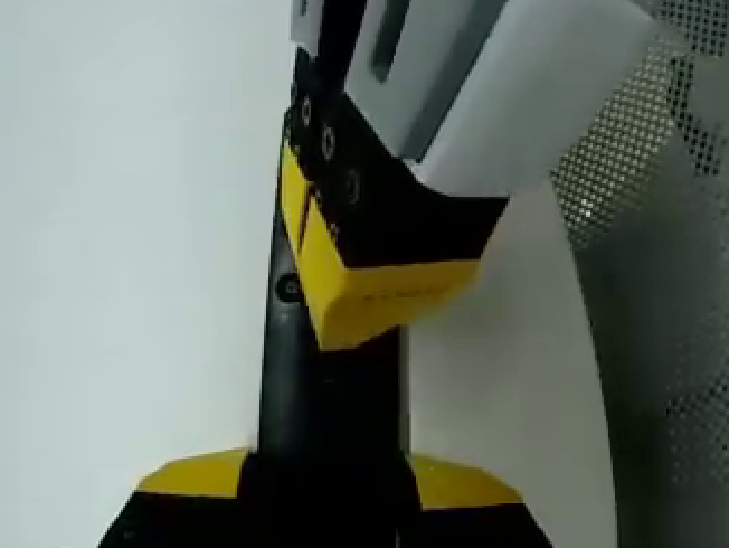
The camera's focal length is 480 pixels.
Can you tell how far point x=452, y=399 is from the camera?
From the lens, point x=452, y=399 is about 0.140 m away.
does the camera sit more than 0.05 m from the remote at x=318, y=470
yes
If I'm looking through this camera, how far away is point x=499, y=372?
Point x=499, y=372 has a depth from the camera of 0.144 m.
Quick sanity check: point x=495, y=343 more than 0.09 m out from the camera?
yes
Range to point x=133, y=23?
The z-distance from the camera to point x=133, y=23 is 0.179 m.
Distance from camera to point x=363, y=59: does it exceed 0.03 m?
yes
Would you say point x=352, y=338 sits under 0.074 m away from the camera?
no
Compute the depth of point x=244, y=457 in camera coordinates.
Along the camera's viewing axis, point x=244, y=457 is 0.101 m out.
